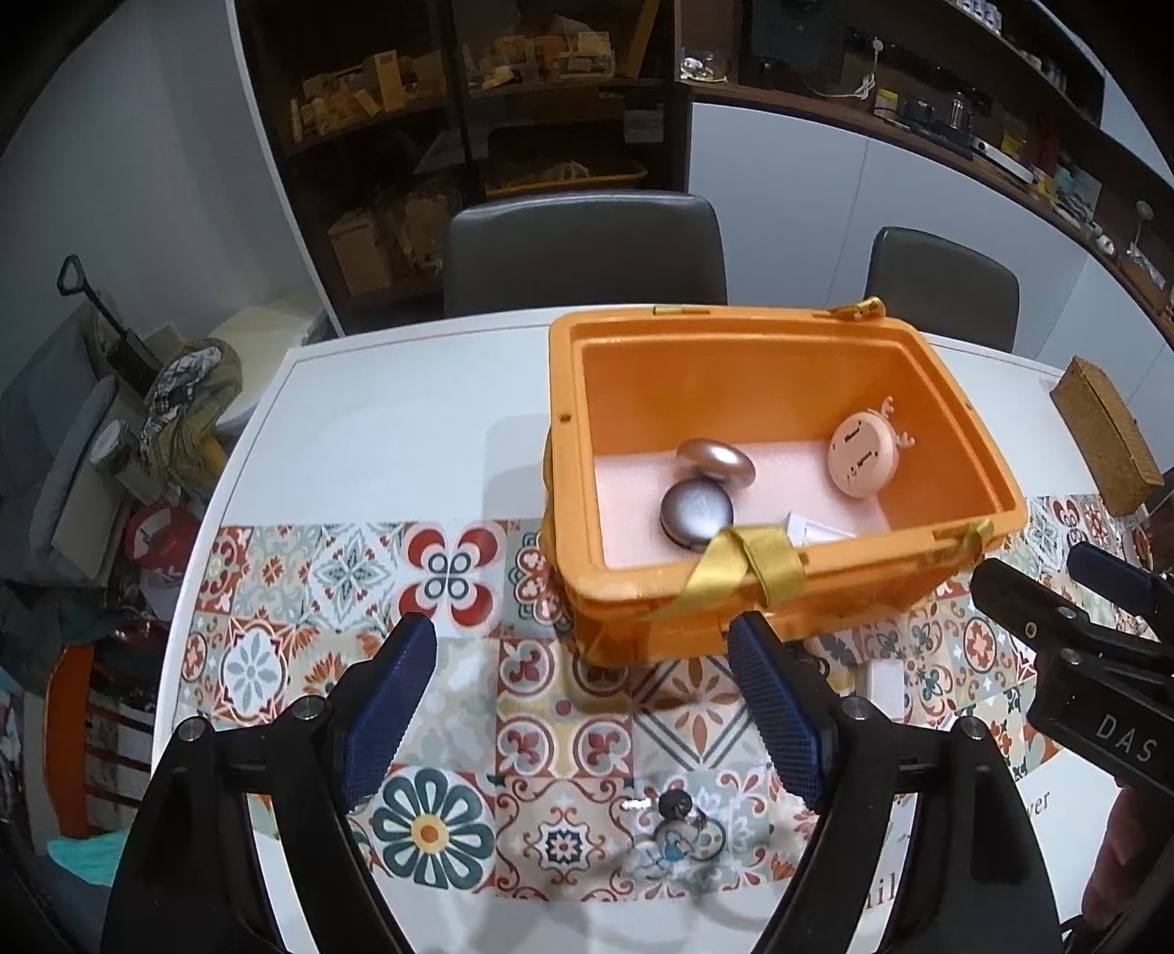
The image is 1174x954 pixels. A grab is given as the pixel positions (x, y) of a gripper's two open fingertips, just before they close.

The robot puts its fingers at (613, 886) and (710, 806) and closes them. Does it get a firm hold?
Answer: Yes

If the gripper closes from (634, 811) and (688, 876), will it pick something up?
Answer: Yes

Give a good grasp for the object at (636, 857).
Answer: [[630, 816], [699, 863]]

